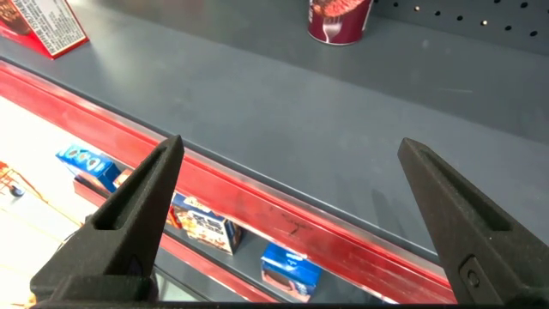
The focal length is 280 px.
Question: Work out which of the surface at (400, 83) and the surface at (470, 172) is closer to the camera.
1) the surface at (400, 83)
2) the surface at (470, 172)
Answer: 2

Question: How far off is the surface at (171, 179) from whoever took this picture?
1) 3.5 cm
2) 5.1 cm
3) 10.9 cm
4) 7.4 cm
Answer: 3

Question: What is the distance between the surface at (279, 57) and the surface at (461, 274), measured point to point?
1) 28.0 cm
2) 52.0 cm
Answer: 1

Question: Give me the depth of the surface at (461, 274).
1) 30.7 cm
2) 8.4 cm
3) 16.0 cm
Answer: 2

